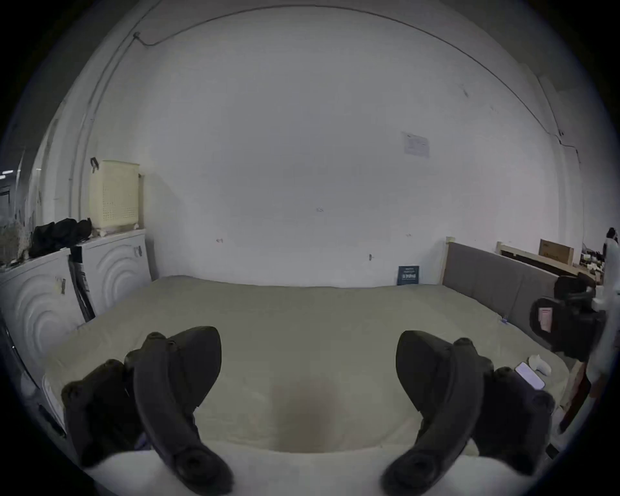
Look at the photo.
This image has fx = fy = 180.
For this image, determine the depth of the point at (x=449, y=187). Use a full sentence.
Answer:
The point at (x=449, y=187) appears at a camera distance of 41.7 inches.
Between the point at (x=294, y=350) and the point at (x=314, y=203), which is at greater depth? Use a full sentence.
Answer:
Comparing the point at (x=294, y=350) with the point at (x=314, y=203), the object at greater depth is the point at (x=314, y=203).
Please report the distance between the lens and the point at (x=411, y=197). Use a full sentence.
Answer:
The distance from the camera to the point at (x=411, y=197) is 42.2 inches.
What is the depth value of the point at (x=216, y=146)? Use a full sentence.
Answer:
From the viewpoint of this photo, the point at (x=216, y=146) is 38.2 inches away.
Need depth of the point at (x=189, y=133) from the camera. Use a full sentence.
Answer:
The point at (x=189, y=133) has a depth from the camera of 36.8 inches.
